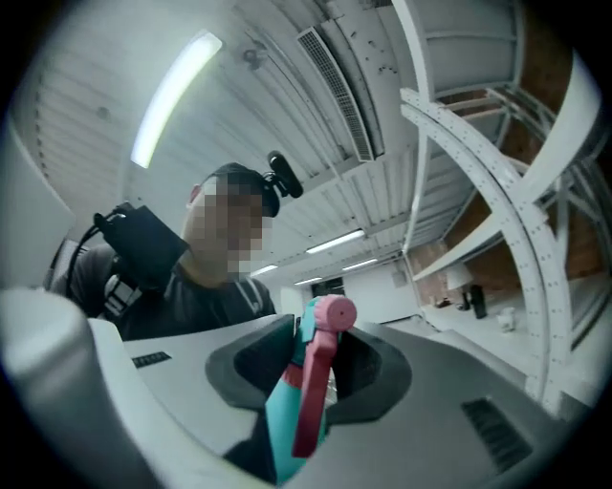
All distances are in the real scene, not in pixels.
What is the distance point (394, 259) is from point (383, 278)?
87.5 cm

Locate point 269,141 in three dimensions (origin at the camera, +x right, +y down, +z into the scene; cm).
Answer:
(-42.7, -110.3, 131.1)

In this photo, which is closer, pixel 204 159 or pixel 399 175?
pixel 204 159

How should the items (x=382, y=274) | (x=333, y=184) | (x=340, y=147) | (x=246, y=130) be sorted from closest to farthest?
(x=246, y=130), (x=340, y=147), (x=333, y=184), (x=382, y=274)

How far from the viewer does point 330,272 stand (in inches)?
207.24

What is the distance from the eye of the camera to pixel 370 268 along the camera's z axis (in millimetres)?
5593

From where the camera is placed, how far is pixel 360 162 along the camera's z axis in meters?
1.523

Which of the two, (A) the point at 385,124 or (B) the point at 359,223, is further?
(B) the point at 359,223

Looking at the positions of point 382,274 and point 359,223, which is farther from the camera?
point 382,274

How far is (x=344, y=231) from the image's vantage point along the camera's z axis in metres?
3.467

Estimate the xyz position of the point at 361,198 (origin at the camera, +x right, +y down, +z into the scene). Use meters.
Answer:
(0.937, -0.843, 2.419)

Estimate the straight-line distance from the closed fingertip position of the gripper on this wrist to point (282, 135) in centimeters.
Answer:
169.0

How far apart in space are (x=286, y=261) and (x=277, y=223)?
185.4cm

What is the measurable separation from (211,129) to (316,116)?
3.425 feet

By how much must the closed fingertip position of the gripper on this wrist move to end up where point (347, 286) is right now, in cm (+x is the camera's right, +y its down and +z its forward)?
(157.1, 161.7, 557.1)

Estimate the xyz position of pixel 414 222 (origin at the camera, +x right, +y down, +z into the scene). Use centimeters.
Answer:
(92.5, -20.6, 109.9)

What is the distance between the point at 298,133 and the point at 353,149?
69.8 cm

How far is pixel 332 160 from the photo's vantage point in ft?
5.451

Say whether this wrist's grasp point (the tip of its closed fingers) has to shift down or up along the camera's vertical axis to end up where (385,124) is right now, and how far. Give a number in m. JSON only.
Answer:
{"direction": "up", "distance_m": 1.119}

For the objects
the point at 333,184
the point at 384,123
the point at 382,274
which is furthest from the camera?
the point at 382,274

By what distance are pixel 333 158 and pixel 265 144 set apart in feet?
2.703

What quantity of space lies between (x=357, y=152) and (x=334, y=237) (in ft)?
7.951

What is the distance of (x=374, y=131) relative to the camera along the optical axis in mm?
1086

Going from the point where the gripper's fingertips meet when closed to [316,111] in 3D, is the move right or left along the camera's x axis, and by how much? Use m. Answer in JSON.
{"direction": "right", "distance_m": 0.080}

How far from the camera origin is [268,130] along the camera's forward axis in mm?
1194

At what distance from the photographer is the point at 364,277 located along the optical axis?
557.2cm

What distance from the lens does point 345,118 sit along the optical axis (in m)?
1.007
